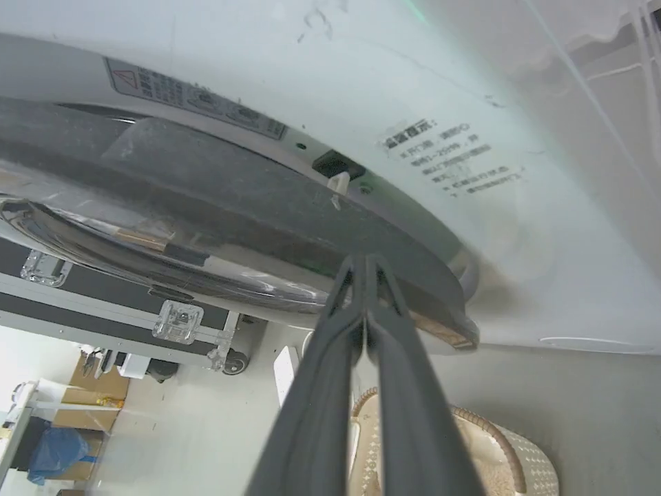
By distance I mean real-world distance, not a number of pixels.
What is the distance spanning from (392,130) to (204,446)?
5.246 ft

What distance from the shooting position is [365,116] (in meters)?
0.103

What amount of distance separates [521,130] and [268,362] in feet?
4.033

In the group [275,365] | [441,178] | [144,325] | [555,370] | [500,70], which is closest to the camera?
[500,70]

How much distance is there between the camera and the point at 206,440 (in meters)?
1.381

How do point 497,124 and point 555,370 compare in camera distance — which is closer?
point 497,124

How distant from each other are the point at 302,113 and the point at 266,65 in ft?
0.063

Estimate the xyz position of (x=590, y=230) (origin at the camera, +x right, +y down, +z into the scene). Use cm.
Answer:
(10.5, -0.7, 12.7)

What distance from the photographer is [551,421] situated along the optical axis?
1.444 feet

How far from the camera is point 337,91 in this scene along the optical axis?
3.83 inches

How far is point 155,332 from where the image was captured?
1031 millimetres

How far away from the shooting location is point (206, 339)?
1.130 meters

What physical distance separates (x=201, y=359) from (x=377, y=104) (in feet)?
3.902

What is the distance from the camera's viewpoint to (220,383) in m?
1.488

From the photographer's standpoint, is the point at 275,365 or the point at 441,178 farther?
the point at 275,365

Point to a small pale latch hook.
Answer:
(338, 187)

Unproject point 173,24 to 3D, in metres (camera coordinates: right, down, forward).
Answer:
(-0.042, -0.060, 0.091)

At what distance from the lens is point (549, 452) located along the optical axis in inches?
16.93
